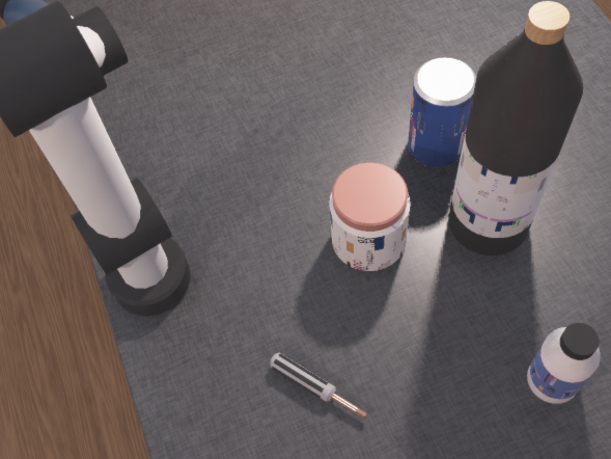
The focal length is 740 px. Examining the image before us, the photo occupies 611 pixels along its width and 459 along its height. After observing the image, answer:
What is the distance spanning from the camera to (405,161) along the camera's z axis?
2.936 ft

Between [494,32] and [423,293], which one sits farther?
[494,32]

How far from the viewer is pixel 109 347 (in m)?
1.82

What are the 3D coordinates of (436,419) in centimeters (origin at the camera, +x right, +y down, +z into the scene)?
(12.9, 18.7, 74.1)

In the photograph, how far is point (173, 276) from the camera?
0.80m

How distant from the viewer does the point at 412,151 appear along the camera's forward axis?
34.81 inches

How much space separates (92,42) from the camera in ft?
2.29

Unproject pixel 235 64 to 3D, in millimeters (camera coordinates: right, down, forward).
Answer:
(-93, -220, 989)

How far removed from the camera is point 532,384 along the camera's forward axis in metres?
0.74

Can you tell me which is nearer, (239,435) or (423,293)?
(239,435)

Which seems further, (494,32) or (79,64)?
(494,32)

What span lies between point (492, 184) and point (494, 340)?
0.561 feet

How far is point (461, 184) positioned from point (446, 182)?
0.12m

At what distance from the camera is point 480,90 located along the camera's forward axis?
64.2 cm

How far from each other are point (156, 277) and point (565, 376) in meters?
0.41

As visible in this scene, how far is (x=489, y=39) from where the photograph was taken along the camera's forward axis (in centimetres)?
98.0

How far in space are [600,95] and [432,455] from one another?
0.49 meters

